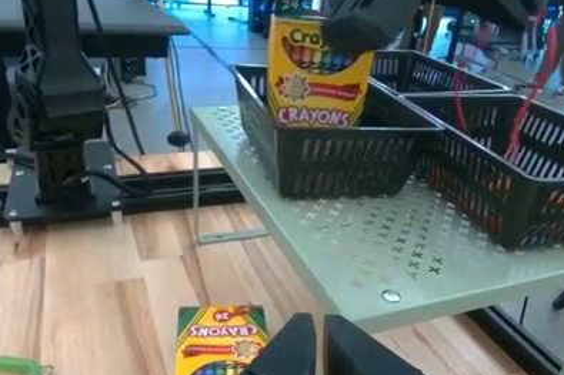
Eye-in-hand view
Gripper-to-green coil alignment offset, please. (in millimetres)
=> left 199 and down 153
How much do I need to move up or down, in my own frame, to center the gripper on the crayon box seen at 319,76, in millimetres?
=> up 58
Along the gripper's pointing direction, how far is the fingertip plane from the green coil, in millimetres?
=> 199
Along the gripper's pointing direction, how far is the fingertip plane from the crayon box seen at 319,76, in millimetres?
=> 261
